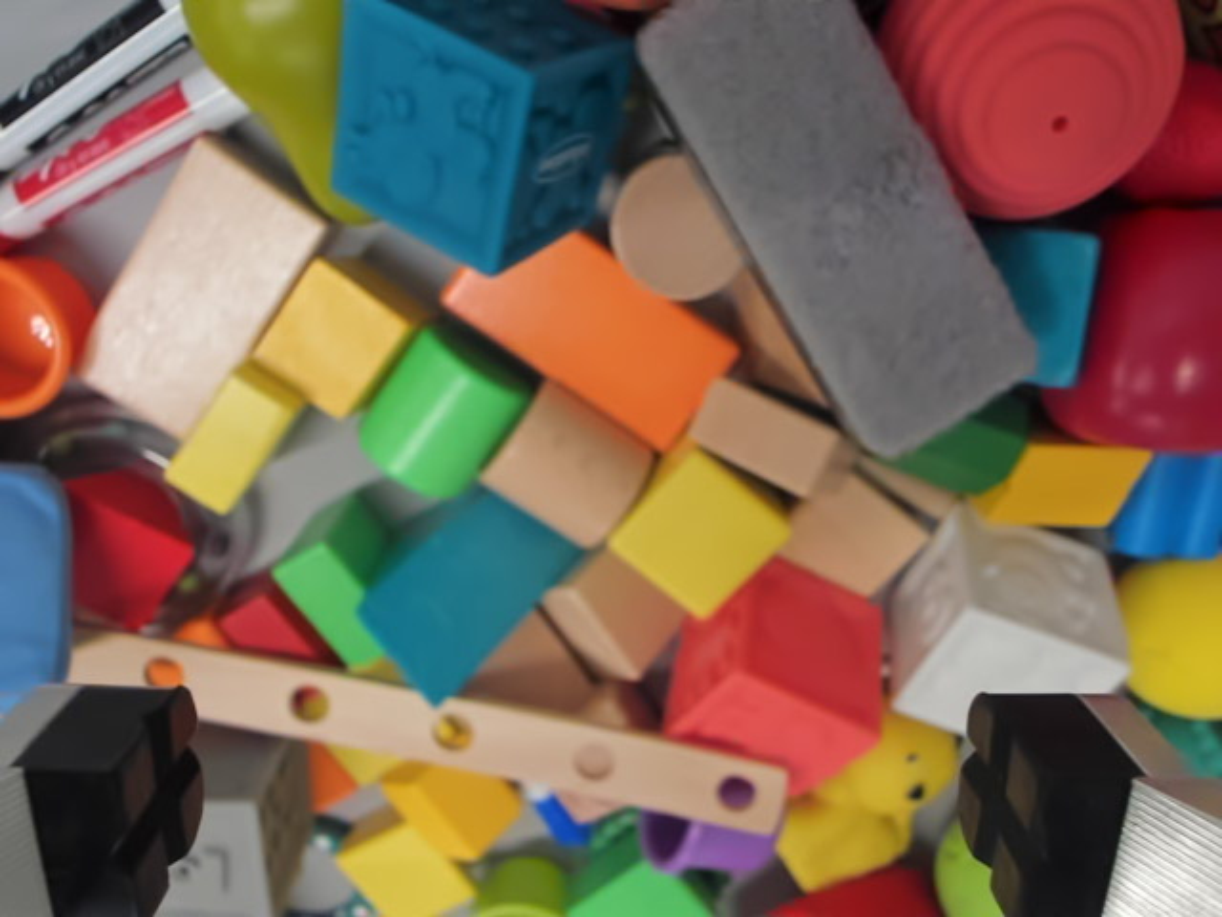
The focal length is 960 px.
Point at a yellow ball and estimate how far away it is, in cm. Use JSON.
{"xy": [1173, 597], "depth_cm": 32.8}
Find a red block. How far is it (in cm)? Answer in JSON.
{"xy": [778, 677], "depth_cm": 30.9}
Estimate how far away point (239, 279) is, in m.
0.31
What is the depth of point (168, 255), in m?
0.31
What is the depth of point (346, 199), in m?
0.29
